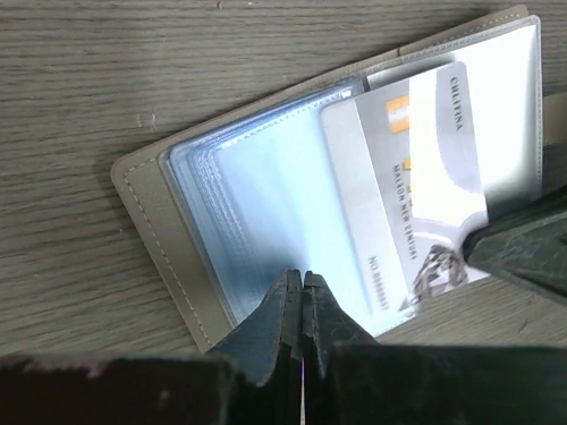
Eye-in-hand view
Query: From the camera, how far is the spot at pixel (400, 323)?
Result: The camera is 17.4 centimetres from the spot at pixel (400, 323).
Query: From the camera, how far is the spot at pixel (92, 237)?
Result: The camera is 13.0 centimetres from the spot at pixel (92, 237).
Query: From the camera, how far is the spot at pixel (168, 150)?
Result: The camera is 13.0 centimetres from the spot at pixel (168, 150).
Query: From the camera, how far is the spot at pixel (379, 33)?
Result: The camera is 15.5 centimetres from the spot at pixel (379, 33).
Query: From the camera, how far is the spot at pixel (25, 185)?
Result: The camera is 12.1 centimetres from the spot at pixel (25, 185).
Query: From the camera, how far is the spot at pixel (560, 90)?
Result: The camera is 20.1 centimetres from the spot at pixel (560, 90).
